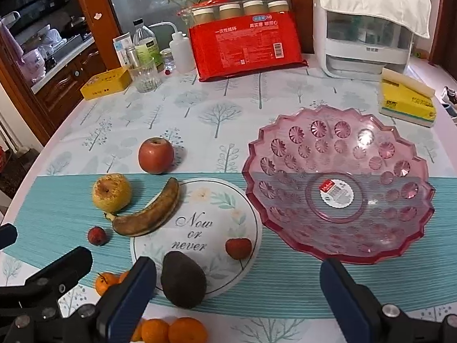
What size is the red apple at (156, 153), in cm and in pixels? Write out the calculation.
True size ~ 6.5 cm
Endpoints: (156, 137), (156, 174)
Size in the image = 174 - 137 = 37 px
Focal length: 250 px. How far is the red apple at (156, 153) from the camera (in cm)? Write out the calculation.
Depth = focal length * true size / size in the image = 250 * 6.5 / 37 = 43.9 cm
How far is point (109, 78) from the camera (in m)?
0.667
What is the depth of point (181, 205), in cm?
39.0
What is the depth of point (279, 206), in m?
0.321
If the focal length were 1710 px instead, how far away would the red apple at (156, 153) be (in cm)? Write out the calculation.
Depth = focal length * true size / size in the image = 1710 * 6.5 / 37 = 300.4 cm
